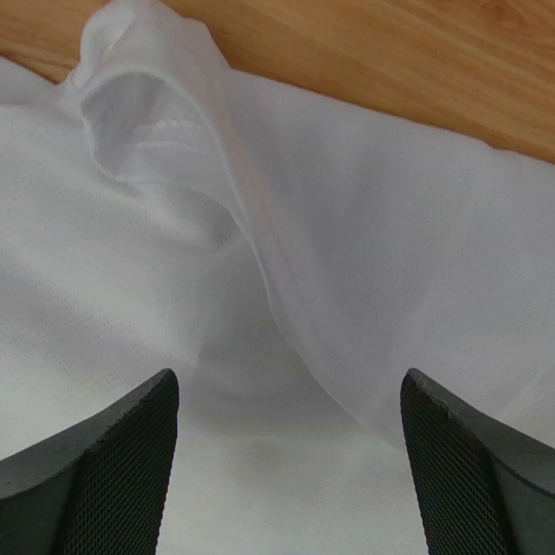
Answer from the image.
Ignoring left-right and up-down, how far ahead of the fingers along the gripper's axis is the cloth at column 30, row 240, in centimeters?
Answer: 3.1 cm
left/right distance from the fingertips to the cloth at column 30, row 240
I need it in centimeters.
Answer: Left by 7.3 cm
